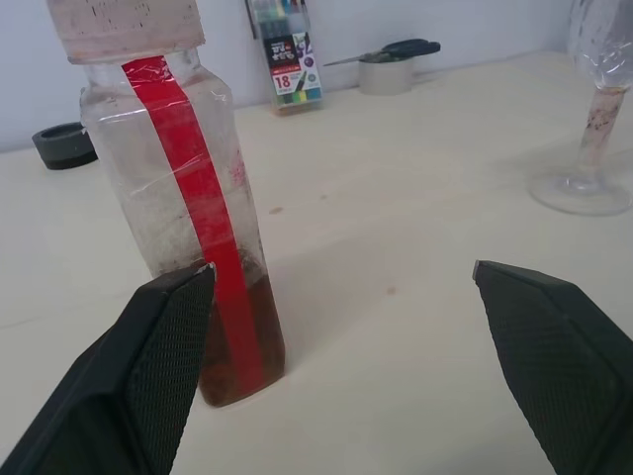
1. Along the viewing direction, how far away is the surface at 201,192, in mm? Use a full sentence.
Measured from the camera, the surface at 201,192 is 123 millimeters away.
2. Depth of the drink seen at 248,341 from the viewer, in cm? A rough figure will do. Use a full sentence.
The drink seen at 248,341 appears at a camera distance of 16 centimeters.
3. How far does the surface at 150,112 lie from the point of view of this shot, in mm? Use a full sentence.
The distance between the lens and the surface at 150,112 is 108 millimeters.
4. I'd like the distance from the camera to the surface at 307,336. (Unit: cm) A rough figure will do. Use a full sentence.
From the lens, the surface at 307,336 is about 20 centimeters away.
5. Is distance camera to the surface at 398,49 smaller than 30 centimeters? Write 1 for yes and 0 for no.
0
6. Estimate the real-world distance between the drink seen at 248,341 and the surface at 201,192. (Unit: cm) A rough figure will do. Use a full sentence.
The estimated distance from the surface at 201,192 to the drink seen at 248,341 is 7 centimeters.
